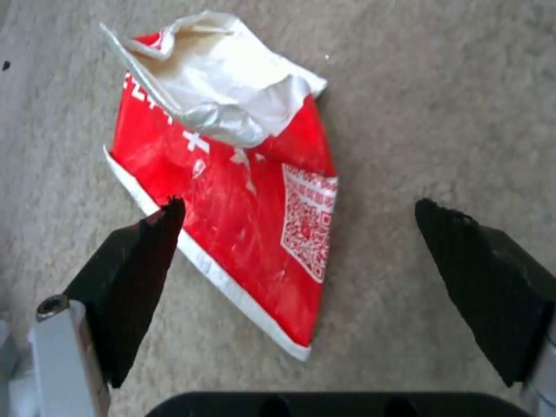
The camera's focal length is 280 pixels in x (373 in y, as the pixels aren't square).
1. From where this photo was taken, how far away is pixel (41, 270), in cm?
around 23.5 centimeters
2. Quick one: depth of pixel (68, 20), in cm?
around 24.6 centimeters
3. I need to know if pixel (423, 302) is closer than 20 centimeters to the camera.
yes
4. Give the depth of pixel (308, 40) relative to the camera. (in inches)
around 6.0 inches
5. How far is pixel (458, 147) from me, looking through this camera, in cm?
around 11.9 centimeters
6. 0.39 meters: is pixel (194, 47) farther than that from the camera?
no
